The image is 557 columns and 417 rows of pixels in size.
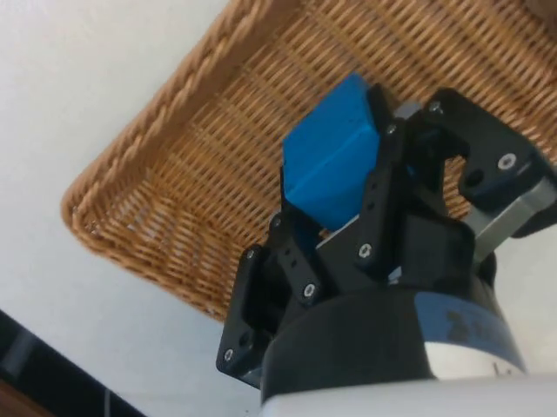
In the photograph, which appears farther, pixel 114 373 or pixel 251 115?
pixel 114 373

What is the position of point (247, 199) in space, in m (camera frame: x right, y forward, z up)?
(-0.023, 0.362, 0.013)

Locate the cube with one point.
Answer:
(332,168)

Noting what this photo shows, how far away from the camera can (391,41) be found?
284 millimetres

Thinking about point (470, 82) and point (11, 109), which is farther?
point (11, 109)

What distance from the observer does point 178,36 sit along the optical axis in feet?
1.02

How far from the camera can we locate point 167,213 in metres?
0.37

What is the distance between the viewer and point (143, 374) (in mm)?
566

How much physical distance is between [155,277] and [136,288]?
126 millimetres

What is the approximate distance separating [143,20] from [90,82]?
5.9 cm

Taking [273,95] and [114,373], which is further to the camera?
[114,373]

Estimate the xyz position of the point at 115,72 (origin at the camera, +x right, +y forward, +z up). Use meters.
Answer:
(-0.102, 0.330, 0.090)

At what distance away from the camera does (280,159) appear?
337mm

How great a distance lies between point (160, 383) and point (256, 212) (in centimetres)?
29.6

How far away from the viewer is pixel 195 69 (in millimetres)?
249

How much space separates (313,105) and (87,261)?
0.841 ft

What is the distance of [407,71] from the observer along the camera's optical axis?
11.56 inches

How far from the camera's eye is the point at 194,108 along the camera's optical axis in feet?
1.00
